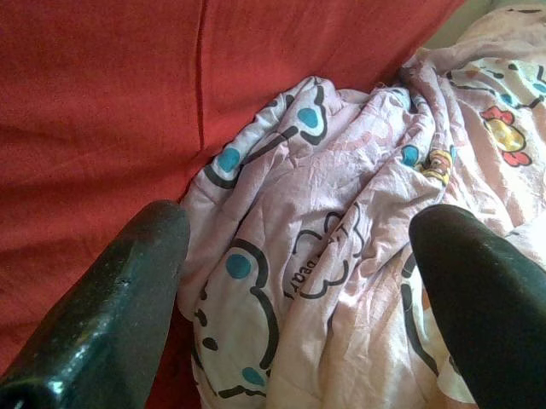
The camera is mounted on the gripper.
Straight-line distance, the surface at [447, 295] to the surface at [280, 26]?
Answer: 23.4 cm.
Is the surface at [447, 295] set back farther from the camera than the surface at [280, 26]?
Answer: Nope.
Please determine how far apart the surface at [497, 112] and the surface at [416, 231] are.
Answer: 59.2 cm.
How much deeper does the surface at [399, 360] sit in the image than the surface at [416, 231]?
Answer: 20.2 cm.
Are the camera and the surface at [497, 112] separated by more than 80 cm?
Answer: Nope.
